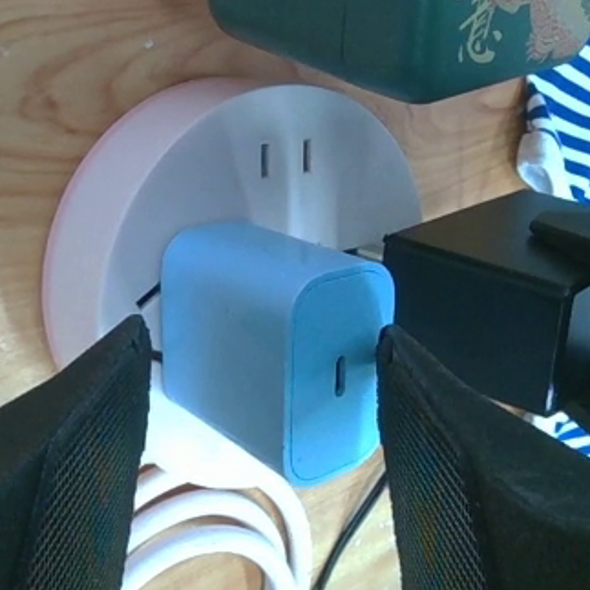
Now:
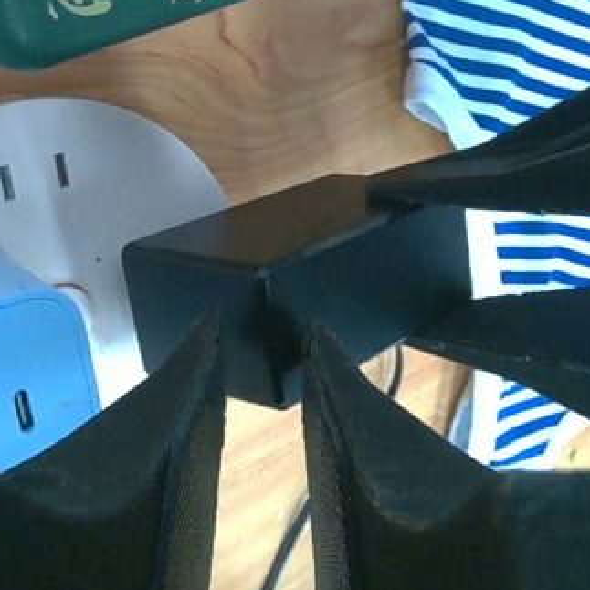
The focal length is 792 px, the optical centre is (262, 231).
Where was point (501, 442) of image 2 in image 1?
hidden
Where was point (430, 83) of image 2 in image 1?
[547, 151]
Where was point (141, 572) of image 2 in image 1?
on the gripper
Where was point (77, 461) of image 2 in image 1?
on the gripper
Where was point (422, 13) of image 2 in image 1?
[544, 88]
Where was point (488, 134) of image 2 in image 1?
[577, 203]
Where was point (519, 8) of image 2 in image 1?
out of view
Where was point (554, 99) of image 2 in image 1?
out of view
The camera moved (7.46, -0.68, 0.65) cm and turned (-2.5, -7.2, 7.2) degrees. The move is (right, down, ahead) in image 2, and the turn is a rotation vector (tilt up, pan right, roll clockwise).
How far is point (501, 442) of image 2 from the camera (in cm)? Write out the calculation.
In image 1: hidden, so can't triangulate
Depth ≈ 30.1 cm
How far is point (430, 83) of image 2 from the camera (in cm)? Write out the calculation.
In image 1: (547, 151)
Lens distortion: small
With the camera's turn undone = (547, 151) rotated by (2.5, 7.2, -7.2) degrees = (652, 67)
Shift in x = 652 − 430 = 222 px
Pixels from centre = 652 − 262 = 390 px
Depth = (focal length × move right − pixels from centre × move ahead) ÷ shift = (792 × 7.46 − 390 × 0.65) ÷ 222 = (5908.32 − 253.5) ÷ 222 = 5654.82 ÷ 222 = 25.5 cm
